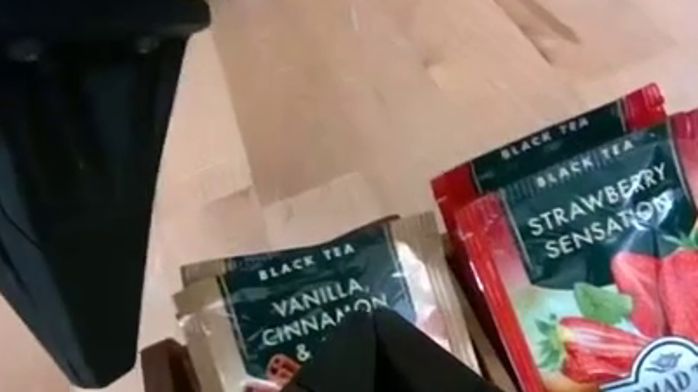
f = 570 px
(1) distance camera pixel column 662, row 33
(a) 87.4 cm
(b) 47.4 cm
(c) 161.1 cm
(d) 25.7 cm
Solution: d
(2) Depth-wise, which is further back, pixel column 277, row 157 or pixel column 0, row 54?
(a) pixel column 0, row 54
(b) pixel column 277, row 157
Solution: b
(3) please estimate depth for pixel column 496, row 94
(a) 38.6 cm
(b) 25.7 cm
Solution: b
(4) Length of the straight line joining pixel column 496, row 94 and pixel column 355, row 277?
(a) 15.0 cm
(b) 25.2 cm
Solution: a
